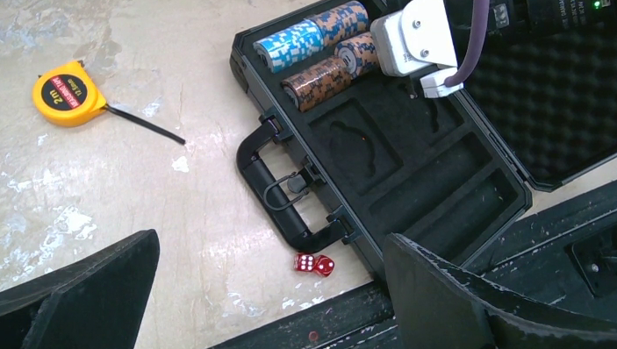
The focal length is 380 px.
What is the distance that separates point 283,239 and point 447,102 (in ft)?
0.834

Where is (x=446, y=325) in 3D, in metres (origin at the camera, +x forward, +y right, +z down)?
(0.091, 0.033, 0.036)

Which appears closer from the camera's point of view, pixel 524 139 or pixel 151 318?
pixel 151 318

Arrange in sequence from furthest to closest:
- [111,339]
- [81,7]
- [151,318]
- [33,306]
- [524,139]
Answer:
1. [524,139]
2. [81,7]
3. [151,318]
4. [111,339]
5. [33,306]

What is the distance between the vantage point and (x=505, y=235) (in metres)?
0.486

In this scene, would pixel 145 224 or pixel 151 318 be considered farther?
pixel 145 224

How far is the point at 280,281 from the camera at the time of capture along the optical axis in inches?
15.11

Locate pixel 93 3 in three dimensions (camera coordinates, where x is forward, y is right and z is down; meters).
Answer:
(0.412, -0.242, -0.193)

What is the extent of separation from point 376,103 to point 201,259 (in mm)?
247

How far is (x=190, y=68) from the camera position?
424mm

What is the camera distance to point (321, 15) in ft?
1.370

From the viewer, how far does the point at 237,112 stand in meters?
0.424

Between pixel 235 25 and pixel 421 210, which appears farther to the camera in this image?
pixel 235 25

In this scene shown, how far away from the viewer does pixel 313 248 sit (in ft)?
1.254

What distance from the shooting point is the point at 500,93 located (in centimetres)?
46.3

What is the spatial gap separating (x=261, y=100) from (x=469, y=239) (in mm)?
271

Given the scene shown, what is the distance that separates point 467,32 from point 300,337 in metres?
0.312

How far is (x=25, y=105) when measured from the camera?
0.358 metres

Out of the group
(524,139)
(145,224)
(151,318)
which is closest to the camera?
(151,318)

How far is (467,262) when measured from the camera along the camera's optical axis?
0.395 metres

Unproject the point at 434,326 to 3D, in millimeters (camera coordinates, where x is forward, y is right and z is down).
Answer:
(97, 32, 39)

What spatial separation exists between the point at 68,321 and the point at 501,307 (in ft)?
0.310

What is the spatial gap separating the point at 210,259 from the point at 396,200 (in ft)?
0.670
